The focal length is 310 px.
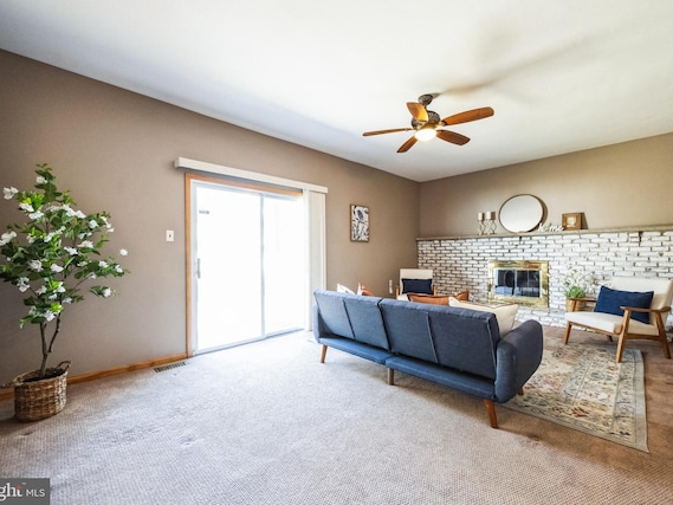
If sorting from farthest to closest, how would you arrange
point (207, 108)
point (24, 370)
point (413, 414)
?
point (207, 108), point (24, 370), point (413, 414)

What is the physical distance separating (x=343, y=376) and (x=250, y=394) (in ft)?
2.74

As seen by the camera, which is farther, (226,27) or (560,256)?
(560,256)

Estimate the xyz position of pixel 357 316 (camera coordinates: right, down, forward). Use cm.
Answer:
(20, 58, 280)

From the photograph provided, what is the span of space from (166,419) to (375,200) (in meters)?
4.52

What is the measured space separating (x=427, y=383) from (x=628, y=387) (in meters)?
1.64

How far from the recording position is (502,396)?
191 centimetres

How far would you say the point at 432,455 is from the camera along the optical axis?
173 cm

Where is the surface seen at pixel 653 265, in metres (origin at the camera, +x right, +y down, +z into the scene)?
(4.27, 0.18, 4.04)

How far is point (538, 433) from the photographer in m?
1.91

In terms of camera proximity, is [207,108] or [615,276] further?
[615,276]

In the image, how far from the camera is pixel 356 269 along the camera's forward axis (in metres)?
5.31

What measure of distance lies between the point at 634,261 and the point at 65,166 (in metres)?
6.68

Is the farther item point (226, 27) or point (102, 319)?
point (102, 319)

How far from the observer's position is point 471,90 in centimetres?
293

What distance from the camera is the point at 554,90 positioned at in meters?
2.92

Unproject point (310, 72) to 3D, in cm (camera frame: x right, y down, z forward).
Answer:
(-22, -157, 272)

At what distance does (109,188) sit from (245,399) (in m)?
2.29

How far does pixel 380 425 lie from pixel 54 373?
245 cm

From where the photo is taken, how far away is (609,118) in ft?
11.6

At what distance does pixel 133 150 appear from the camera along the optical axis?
3.10m

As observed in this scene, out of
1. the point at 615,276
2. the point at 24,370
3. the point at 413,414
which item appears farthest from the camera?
the point at 615,276

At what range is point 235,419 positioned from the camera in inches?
86.5
